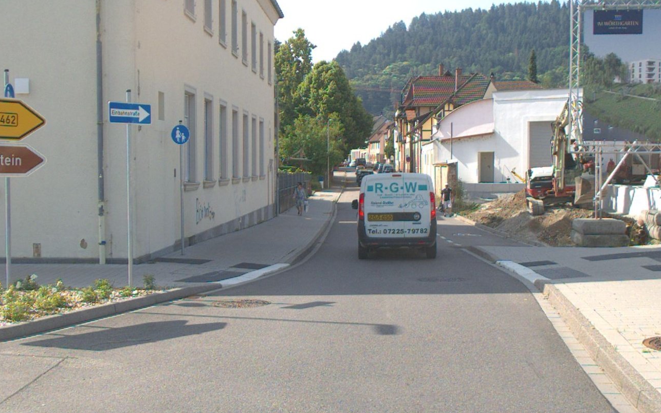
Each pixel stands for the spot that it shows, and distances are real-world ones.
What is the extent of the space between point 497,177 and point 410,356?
51.6 metres

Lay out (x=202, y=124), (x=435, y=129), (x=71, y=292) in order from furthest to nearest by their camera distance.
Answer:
(x=435, y=129) > (x=202, y=124) > (x=71, y=292)

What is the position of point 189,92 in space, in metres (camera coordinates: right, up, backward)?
(-3.54, 2.73, -20.70)

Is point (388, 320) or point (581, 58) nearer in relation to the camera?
point (388, 320)

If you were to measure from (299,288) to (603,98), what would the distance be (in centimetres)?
1071

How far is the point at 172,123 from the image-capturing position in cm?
1819

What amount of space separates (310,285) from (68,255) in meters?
5.46

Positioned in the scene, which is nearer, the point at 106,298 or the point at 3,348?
the point at 3,348

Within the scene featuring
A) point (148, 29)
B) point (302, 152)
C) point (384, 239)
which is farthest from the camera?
point (302, 152)

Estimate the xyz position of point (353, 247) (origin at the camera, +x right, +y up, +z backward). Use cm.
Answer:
(62, -104, -2235)

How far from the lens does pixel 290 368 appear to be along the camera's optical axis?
7.07 metres

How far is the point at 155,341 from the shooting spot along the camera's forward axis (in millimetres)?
8338

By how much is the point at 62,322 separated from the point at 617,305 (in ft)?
20.5

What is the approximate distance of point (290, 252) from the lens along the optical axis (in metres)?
18.8

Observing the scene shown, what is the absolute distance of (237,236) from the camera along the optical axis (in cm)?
2406

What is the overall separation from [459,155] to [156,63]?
44.0 meters

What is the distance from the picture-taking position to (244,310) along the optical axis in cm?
1043

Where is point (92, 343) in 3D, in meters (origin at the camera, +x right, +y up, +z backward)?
(-2.34, -1.29, -8.13)

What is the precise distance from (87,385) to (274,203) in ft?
107

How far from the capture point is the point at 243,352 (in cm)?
773

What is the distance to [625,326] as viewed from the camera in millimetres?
8072

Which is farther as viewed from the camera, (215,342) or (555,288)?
(555,288)

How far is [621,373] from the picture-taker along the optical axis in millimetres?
6702
